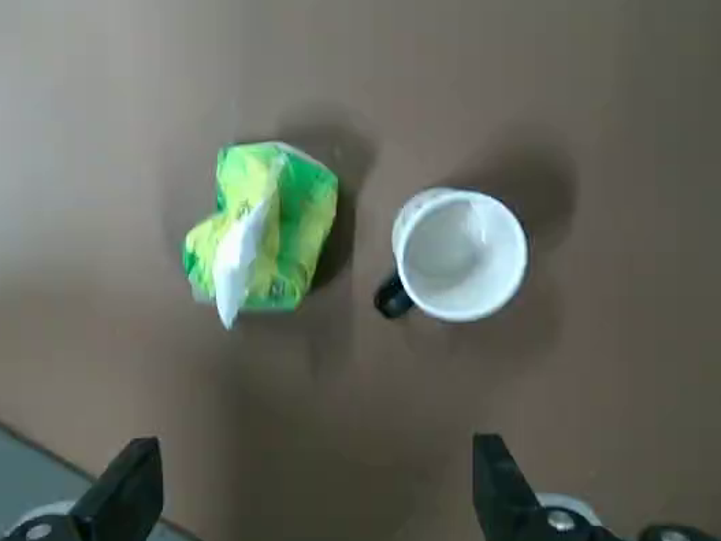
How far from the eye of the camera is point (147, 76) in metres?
0.431

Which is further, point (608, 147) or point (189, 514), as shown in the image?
point (189, 514)

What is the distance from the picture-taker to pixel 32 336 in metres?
0.477

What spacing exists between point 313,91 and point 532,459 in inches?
15.99

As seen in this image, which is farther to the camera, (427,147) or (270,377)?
(270,377)

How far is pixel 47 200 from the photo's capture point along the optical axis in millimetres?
450

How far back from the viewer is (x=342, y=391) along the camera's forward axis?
50.4 cm

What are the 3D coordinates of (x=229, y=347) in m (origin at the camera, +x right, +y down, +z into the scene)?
(-0.121, 0.070, 0.489)

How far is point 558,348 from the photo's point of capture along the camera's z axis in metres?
0.503

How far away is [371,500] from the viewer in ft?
1.743

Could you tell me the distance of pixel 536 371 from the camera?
508 mm

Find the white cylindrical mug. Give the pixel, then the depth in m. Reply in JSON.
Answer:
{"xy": [459, 255], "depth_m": 0.475}

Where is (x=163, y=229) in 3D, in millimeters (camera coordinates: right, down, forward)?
(-174, -36, 462)

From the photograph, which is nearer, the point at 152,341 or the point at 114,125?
the point at 114,125

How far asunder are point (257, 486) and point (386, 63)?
413 millimetres

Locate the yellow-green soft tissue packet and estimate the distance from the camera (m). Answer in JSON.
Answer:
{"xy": [263, 228], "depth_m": 0.389}

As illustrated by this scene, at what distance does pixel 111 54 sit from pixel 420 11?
0.257 meters

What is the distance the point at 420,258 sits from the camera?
465 millimetres

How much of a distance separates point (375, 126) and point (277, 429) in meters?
0.296
